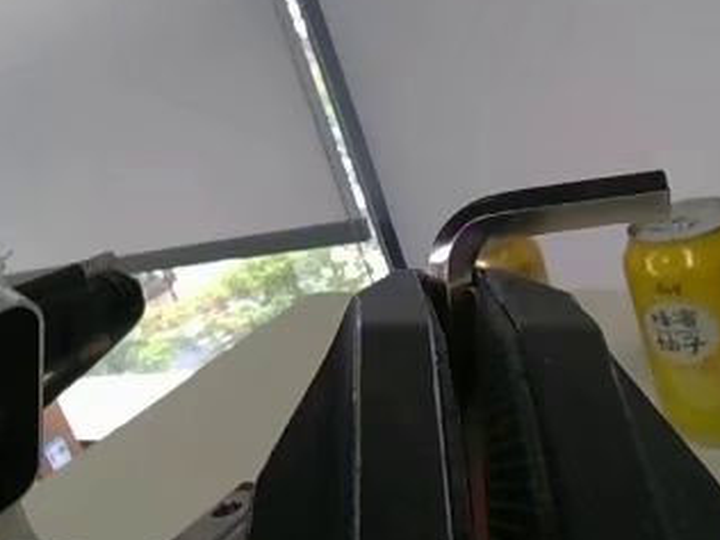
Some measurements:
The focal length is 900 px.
Distance from point (67, 281) to the loose hex key seen at (554, 201) (cm)?
Answer: 9.7
Which one is farther, camera-wise: point (39, 363) or the loose hex key seen at (554, 201)?
Answer: point (39, 363)
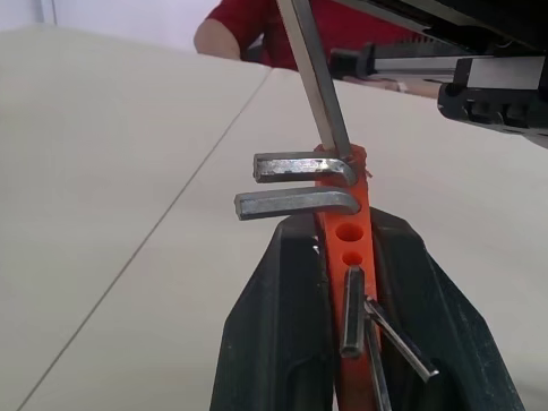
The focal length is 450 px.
Distance from the red hex key holder seen at (339, 279) to the loose hex key seen at (301, 39) (cm)?
Answer: 4.2
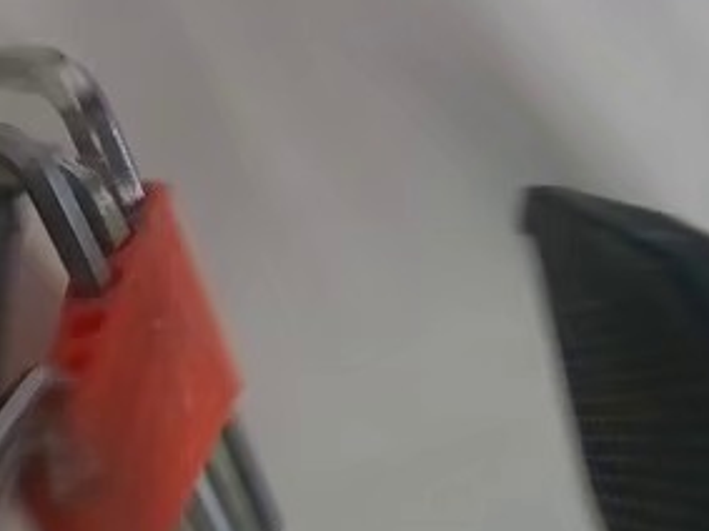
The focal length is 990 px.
Distance from point (512, 48) to the hex key holder seen at (129, 404) (cm)?
Answer: 19.8
